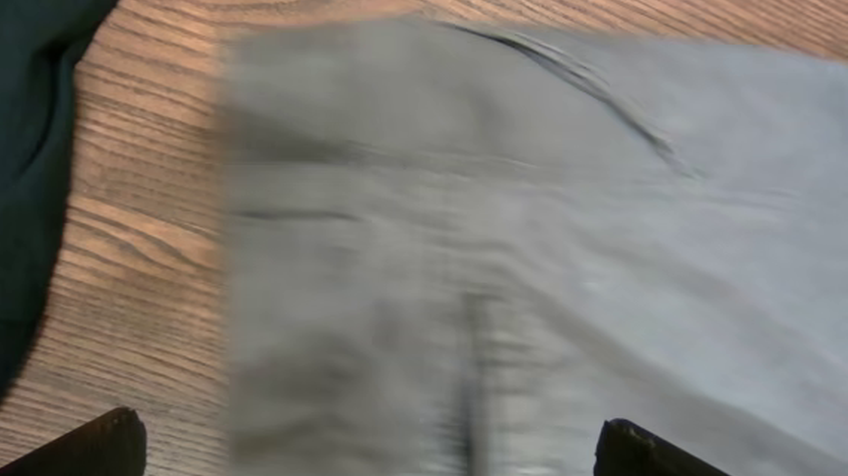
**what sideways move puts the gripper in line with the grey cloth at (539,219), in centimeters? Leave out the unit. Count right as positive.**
+7.6

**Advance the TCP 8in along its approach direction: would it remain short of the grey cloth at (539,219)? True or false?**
False

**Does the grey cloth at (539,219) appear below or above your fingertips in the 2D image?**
Above

